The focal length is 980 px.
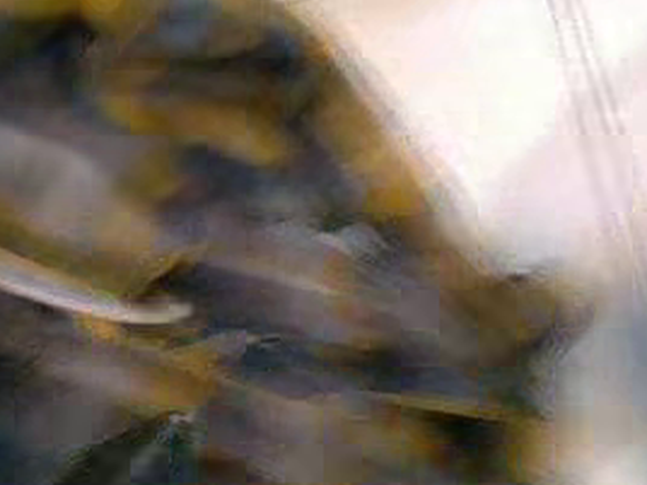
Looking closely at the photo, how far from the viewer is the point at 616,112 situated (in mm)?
795

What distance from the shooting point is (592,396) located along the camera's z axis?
729 millimetres

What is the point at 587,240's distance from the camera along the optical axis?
2.529 ft

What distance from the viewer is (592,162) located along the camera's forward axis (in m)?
0.788

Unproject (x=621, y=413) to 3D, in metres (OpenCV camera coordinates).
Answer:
(0.227, 0.130, 0.719)

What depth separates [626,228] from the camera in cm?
76.6

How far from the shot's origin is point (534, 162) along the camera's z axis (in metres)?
0.799

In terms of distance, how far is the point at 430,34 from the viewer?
0.852 m

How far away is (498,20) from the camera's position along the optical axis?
84.1 centimetres

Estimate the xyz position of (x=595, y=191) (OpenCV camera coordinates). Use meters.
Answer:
(0.221, -0.042, 0.780)

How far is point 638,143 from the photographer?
0.784 metres
